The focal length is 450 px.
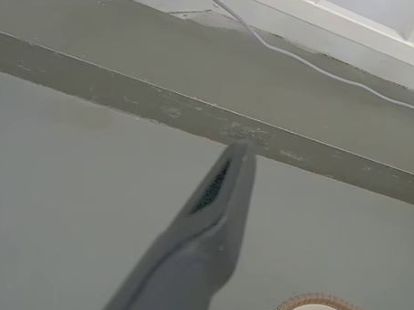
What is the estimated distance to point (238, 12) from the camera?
3.236 feet

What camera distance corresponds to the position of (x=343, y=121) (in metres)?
0.836

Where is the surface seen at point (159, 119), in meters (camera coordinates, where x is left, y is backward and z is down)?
(0.078, -0.810, -0.064)

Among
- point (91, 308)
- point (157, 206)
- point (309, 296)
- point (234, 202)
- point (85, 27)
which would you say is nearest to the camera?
point (234, 202)

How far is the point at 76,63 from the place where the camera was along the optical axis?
77.7cm

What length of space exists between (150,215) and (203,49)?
36.6 centimetres

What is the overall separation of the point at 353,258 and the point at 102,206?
1.268ft

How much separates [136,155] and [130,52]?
0.190 meters

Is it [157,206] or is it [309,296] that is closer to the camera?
[309,296]

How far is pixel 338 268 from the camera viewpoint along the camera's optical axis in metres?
0.678

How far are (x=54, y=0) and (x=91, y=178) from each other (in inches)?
14.42

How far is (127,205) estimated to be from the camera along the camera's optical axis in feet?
2.256

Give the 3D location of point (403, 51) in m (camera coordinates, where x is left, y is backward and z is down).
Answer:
(-0.352, -0.744, -0.191)

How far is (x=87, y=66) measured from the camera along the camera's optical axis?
0.774 metres

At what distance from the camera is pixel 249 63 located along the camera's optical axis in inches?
35.19

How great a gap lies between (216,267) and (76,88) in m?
0.760

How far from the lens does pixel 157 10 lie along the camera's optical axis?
94.2 centimetres

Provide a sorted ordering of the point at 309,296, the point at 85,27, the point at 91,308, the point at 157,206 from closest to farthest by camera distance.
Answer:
1. the point at 309,296
2. the point at 91,308
3. the point at 157,206
4. the point at 85,27

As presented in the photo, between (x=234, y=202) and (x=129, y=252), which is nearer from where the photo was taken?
(x=234, y=202)

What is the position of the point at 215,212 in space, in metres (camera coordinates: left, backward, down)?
(-0.002, -0.089, 0.011)

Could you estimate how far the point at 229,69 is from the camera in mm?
858

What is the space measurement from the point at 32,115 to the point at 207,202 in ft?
2.383

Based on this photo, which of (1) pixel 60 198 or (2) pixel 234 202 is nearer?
(2) pixel 234 202
